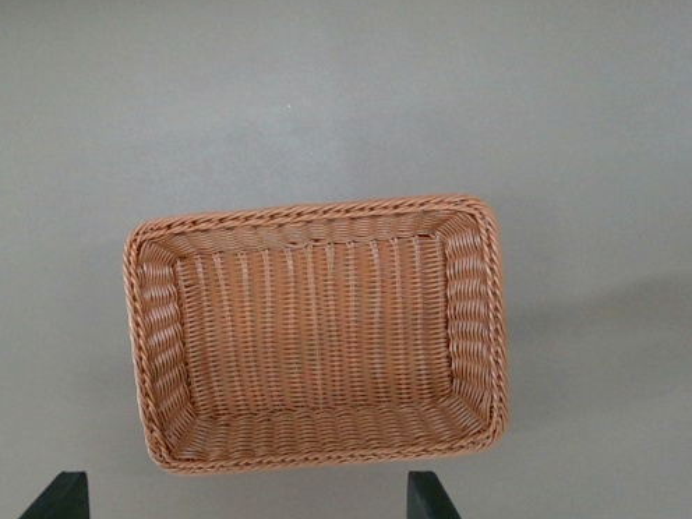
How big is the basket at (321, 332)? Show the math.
Real span ≈ 33.9 cm
Opposite edges: (134, 347), (503, 321)
Span in the image = sqrt((503 - 134)^2 + (347 - 321)^2) = 370 px
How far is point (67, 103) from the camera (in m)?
0.544
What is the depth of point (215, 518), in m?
0.585
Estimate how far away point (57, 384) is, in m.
0.572
